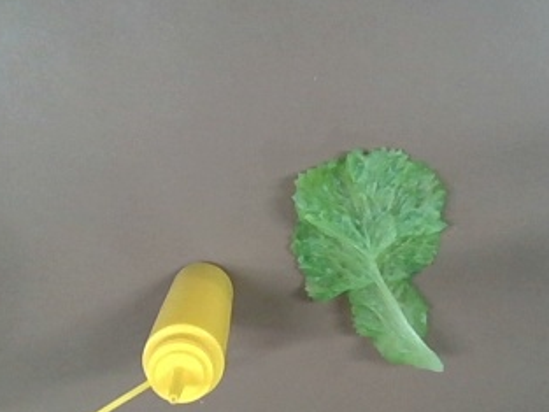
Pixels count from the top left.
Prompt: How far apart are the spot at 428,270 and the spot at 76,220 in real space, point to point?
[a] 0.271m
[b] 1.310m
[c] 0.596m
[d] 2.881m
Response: a

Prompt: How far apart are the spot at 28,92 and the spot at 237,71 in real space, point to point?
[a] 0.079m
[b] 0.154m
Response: b

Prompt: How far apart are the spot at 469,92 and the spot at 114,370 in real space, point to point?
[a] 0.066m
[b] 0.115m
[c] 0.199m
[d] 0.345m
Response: d

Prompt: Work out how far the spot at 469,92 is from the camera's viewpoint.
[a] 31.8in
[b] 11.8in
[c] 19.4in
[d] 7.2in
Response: c

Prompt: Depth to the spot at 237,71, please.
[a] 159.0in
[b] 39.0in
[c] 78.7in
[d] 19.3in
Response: d

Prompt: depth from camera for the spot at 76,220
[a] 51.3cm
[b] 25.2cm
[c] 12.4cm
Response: a

